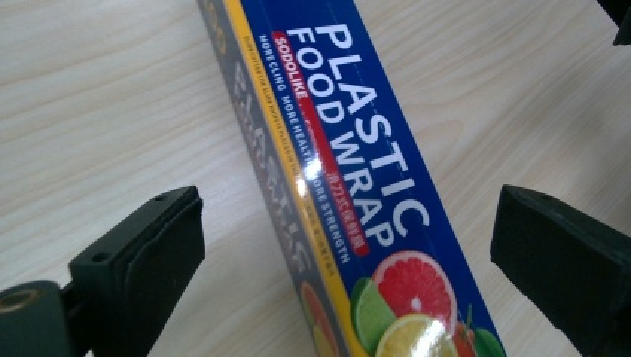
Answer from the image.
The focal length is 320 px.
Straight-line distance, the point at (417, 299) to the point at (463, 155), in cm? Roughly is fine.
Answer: About 11 cm.
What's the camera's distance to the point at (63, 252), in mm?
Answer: About 131 mm.
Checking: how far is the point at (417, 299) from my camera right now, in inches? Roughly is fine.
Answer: About 4 in.
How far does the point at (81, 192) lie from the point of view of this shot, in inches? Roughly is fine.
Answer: About 5 in.
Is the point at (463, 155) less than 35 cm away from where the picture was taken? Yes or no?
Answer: Yes.
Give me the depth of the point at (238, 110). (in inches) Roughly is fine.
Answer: About 6 in.
